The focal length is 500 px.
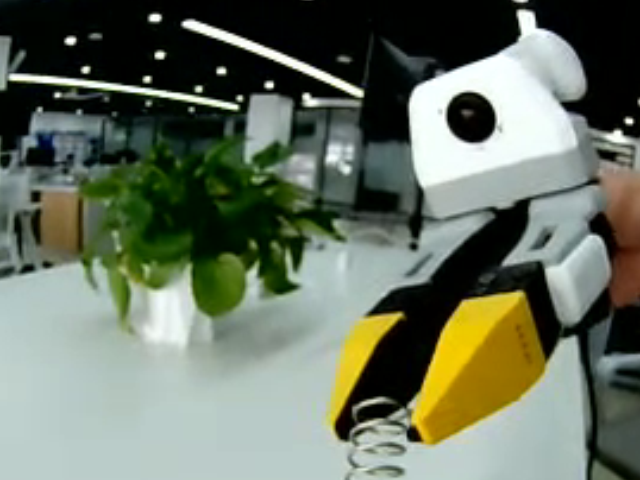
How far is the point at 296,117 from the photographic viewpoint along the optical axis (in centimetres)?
611.0

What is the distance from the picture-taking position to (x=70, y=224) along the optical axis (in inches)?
171.40

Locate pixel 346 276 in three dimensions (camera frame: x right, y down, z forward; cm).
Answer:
(6.5, 9.1, 125.7)

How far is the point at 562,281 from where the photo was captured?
0.493ft

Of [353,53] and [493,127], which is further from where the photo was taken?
[353,53]

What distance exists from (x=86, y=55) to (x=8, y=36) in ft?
3.963

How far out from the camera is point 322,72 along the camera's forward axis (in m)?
6.163

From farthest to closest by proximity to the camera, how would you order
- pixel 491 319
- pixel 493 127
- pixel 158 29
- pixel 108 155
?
pixel 108 155 > pixel 158 29 > pixel 493 127 > pixel 491 319

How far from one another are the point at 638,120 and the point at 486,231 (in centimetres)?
708.3

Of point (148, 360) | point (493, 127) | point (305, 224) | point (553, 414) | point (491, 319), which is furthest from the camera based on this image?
point (305, 224)

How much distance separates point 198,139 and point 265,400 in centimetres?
605.4

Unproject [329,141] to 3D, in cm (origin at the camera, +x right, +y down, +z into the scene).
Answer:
(10.8, -123.6, 621.1)

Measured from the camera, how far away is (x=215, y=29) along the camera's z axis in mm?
5450

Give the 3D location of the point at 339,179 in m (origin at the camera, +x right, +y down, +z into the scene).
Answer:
(0.230, -0.760, 6.259)

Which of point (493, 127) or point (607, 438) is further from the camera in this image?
point (607, 438)

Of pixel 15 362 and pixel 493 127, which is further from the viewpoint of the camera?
pixel 15 362

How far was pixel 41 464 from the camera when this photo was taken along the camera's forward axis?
378 mm

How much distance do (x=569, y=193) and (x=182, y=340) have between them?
61.1 centimetres

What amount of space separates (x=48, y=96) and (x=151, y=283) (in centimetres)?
647.3

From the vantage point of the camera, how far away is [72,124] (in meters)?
5.980

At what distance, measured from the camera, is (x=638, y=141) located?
5.885 meters

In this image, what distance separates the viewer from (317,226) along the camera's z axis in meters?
0.704

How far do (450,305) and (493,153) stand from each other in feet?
0.241
